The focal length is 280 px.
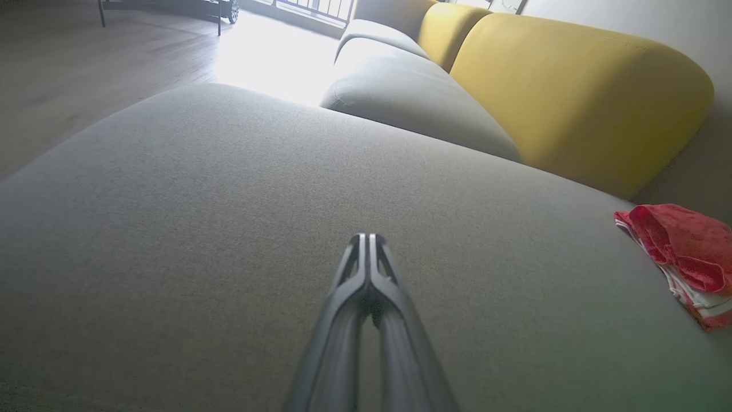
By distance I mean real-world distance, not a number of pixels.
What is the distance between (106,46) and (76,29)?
1.004 feet

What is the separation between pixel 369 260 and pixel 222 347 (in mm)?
139

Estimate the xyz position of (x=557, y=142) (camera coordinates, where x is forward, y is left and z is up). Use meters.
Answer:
(0.688, -0.485, 0.135)

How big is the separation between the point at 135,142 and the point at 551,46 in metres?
1.01

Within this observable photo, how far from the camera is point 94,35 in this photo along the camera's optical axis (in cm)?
139.0

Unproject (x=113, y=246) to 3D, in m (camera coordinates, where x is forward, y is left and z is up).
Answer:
(0.189, 0.177, -0.035)

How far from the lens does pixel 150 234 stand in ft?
0.67

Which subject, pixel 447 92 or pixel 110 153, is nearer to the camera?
pixel 110 153

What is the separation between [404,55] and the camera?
1204mm

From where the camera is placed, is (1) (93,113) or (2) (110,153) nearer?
(2) (110,153)

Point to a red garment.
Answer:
(685,258)

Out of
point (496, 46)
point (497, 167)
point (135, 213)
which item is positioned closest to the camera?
point (135, 213)

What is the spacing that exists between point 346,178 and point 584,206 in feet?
1.32

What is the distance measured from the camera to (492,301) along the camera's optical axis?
0.798ft

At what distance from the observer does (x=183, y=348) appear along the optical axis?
161mm

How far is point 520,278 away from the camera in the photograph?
0.891 ft

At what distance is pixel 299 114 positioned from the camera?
0.43 m

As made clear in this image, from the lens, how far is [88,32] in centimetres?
140.0
